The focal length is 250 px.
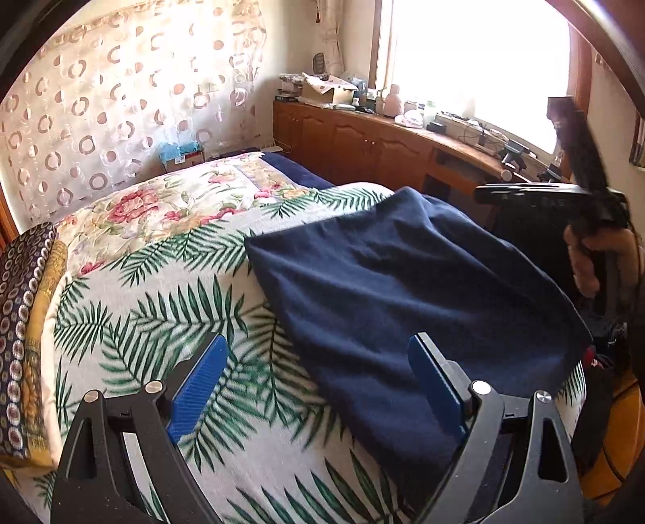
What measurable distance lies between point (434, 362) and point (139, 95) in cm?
201.2

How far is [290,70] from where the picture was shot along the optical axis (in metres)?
1.61

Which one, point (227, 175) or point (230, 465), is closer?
point (230, 465)

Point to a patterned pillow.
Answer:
(24, 323)

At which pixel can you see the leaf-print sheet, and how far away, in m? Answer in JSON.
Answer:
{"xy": [161, 306], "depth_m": 0.203}

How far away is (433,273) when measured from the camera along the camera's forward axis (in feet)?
0.70

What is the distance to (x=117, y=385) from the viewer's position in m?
0.14

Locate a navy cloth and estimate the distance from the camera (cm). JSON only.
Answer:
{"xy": [403, 290], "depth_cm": 21.0}

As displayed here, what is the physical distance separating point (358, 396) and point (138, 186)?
4.313 ft

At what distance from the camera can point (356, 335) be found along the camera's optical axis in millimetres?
181

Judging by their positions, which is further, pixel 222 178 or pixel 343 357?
pixel 222 178

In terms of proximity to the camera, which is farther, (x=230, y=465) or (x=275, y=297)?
(x=275, y=297)

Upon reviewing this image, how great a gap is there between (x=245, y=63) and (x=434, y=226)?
2009 mm

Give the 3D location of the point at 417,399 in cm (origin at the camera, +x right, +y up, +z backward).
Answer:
(6.8, -8.5, -14.0)

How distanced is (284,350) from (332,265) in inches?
3.59

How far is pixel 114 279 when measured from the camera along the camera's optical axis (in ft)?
0.72

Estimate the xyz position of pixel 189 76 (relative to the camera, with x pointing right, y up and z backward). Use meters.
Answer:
(-0.902, 1.388, -1.193)

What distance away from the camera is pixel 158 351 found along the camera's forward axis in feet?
0.56

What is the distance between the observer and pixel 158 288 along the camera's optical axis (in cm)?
21.7

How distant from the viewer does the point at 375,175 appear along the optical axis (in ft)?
4.48
